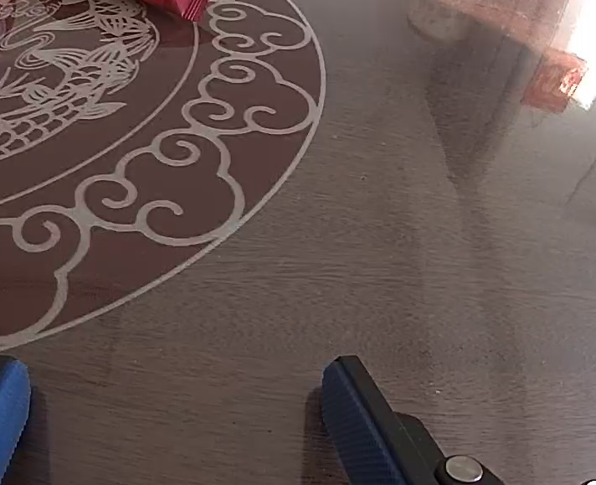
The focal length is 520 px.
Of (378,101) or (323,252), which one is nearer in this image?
(323,252)

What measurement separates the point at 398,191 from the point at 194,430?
109 mm

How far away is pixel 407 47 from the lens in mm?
252

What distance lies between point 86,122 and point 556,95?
0.24m

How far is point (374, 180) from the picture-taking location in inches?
7.27

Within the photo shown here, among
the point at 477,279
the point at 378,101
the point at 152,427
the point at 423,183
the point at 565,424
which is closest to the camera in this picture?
the point at 152,427

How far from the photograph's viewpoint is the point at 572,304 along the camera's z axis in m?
0.17

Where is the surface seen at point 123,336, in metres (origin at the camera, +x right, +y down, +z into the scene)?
(-0.046, 0.025, 0.131)

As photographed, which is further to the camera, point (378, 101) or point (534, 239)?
point (378, 101)

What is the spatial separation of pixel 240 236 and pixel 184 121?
0.06m

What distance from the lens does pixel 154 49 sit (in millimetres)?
213

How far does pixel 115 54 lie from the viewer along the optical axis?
207 millimetres

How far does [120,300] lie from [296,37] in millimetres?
162

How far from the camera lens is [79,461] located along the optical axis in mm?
108

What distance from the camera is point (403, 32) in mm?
261

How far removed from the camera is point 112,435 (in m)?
0.11

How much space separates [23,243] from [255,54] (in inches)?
5.29

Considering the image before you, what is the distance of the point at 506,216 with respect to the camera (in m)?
0.19

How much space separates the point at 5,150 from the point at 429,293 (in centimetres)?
15.4

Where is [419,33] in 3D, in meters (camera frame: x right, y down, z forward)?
(0.072, -0.112, 0.265)

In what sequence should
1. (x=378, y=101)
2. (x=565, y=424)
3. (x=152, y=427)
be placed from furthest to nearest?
(x=378, y=101) → (x=565, y=424) → (x=152, y=427)

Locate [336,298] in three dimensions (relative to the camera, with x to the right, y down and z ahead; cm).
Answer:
(1.2, 1.6, 15.2)

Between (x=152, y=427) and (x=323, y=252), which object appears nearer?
(x=152, y=427)
